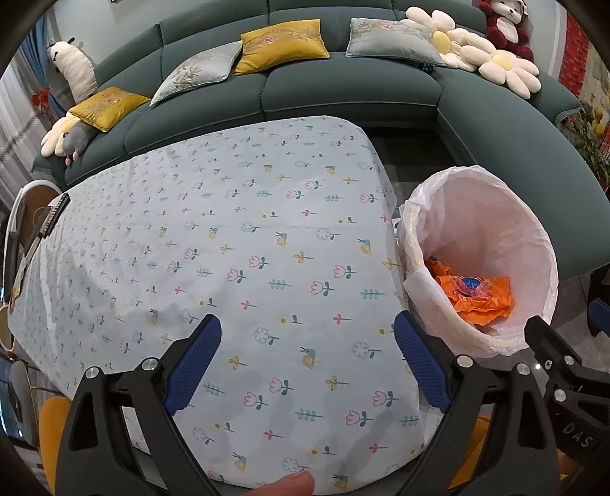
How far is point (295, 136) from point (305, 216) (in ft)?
0.64

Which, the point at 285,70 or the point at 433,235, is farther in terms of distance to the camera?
the point at 285,70

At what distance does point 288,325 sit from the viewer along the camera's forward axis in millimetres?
227

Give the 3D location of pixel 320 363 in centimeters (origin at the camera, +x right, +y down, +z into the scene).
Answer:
(1.3, 10.9, 20.3)

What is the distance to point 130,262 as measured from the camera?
11.62 inches

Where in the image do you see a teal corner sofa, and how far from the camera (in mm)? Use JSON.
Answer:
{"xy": [344, 88], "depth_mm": 698}

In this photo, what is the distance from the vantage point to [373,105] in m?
0.73

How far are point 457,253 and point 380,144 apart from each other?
0.85m

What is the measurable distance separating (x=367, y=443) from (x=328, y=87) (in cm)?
93.3

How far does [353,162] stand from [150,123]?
3.198 ft

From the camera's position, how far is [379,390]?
0.593ft

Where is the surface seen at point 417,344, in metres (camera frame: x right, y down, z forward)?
(0.048, 0.042, 0.087)

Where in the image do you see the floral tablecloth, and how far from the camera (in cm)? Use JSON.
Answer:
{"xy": [228, 236], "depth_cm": 29.4}

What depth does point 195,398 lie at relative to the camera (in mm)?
190

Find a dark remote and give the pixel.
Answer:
[53, 215]

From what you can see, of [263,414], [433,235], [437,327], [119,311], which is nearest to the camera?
[263,414]

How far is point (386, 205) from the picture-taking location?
29.5 centimetres

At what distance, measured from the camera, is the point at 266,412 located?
0.18 meters

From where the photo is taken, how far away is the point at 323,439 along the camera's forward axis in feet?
0.53

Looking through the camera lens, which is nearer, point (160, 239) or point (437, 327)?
point (437, 327)
